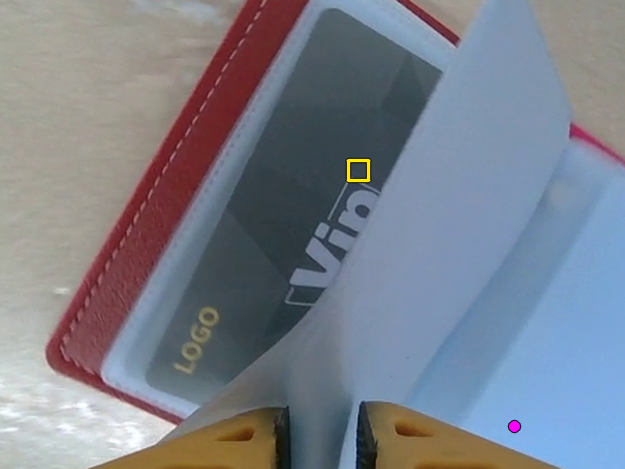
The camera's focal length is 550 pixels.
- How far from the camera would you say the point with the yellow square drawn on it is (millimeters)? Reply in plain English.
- Estimated at 116 mm.
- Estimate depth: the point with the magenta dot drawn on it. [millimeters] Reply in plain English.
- Looks like 132 mm.
